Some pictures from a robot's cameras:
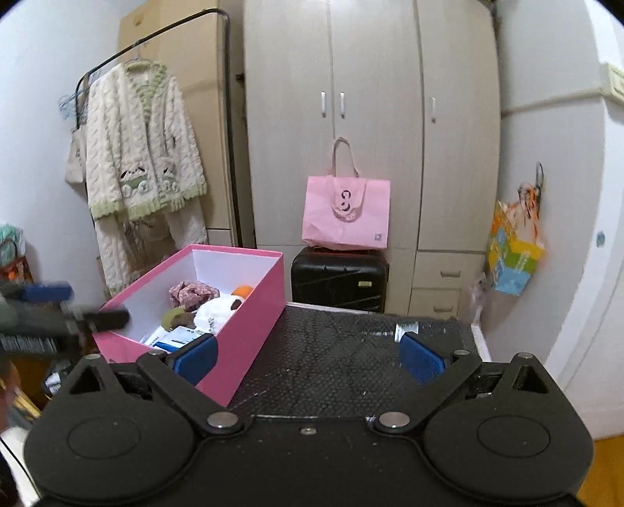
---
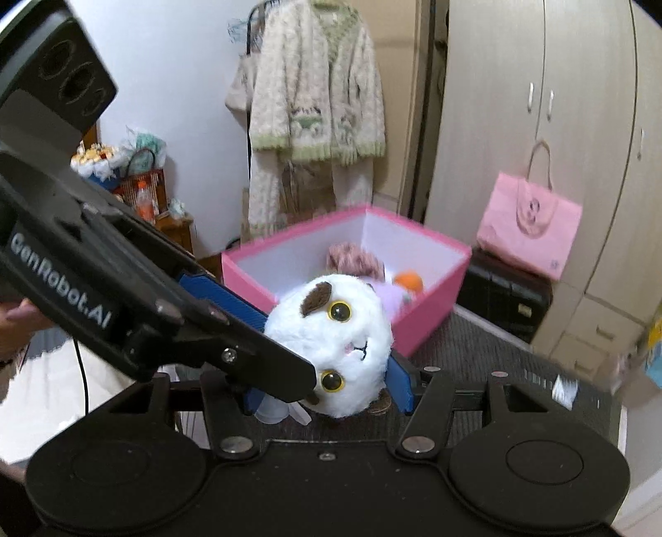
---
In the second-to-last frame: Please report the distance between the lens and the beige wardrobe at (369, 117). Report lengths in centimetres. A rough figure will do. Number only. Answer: 97
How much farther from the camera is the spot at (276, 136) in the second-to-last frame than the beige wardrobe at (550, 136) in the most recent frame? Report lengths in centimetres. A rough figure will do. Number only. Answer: 35
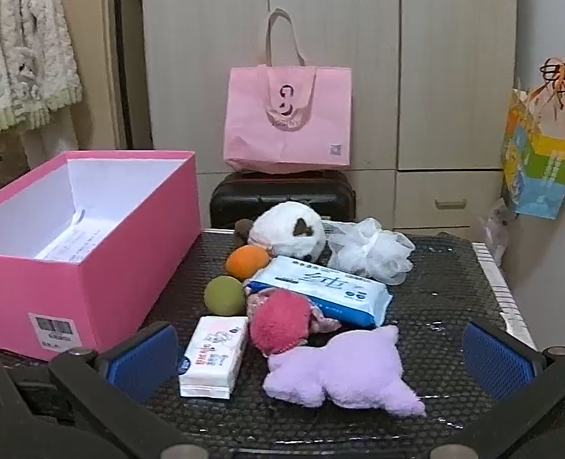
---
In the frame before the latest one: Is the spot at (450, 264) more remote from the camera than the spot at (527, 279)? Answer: No
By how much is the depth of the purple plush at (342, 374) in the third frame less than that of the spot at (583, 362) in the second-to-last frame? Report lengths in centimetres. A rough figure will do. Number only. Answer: 60
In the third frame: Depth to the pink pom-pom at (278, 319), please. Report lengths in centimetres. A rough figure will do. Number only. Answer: 36
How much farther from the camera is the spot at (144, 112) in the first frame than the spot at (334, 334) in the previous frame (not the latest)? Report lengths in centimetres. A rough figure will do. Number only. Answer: 75
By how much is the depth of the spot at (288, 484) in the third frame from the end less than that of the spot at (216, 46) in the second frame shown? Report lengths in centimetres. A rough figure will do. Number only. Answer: 102
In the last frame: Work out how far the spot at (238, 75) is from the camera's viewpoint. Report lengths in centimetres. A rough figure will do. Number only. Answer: 112
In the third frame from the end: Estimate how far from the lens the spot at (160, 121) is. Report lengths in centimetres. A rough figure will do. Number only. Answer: 97
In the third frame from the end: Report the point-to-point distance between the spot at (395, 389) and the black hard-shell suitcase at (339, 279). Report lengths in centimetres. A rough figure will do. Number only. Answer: 68
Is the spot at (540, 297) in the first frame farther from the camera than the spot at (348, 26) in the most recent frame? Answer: No
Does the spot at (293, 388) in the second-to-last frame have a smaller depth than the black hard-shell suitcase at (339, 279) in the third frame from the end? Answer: Yes
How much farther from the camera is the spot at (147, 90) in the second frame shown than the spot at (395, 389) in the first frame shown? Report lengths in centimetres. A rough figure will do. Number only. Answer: 62
